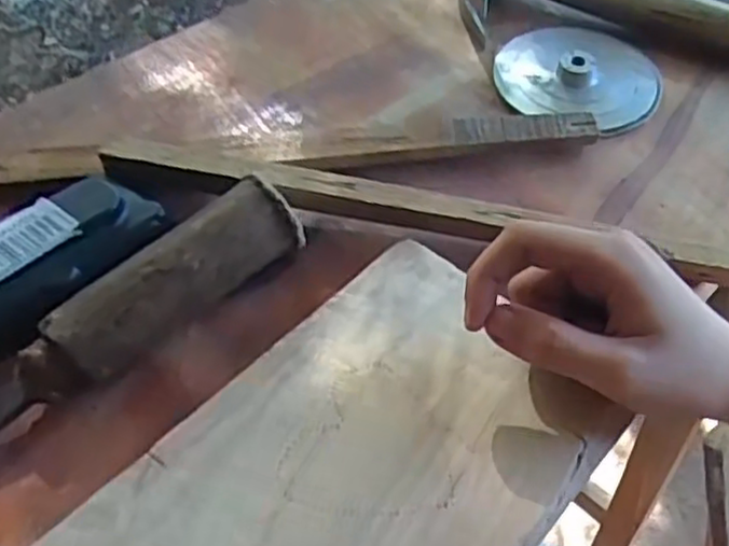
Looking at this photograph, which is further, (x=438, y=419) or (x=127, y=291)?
(x=127, y=291)

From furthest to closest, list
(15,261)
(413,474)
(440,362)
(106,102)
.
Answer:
(106,102) → (15,261) → (440,362) → (413,474)

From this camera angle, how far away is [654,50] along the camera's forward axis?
462mm

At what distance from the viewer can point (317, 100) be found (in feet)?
1.48

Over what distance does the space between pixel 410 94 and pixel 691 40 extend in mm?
179

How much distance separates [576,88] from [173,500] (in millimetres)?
302

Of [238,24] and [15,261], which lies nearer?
[15,261]

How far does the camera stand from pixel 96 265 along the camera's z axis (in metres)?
0.36

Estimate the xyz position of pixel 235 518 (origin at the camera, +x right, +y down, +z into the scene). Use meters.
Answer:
(-0.042, 0.086, 0.282)

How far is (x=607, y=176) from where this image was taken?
0.40 metres

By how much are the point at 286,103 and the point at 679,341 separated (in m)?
0.27

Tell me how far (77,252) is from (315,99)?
0.517 feet

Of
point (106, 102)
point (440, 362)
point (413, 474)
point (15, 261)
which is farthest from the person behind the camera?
point (106, 102)

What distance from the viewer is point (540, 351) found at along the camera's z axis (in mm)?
278

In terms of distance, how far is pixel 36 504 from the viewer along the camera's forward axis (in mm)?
308

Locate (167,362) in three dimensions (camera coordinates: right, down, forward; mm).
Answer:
(-76, 37, 343)

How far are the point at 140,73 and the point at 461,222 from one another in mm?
217

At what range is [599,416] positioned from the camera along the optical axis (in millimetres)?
289

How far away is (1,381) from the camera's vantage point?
338 mm

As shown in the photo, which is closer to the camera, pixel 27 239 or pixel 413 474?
pixel 413 474

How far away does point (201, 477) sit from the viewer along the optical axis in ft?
0.96

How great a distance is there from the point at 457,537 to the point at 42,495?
0.496 feet

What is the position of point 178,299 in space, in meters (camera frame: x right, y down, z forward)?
(-0.069, 0.011, 0.328)
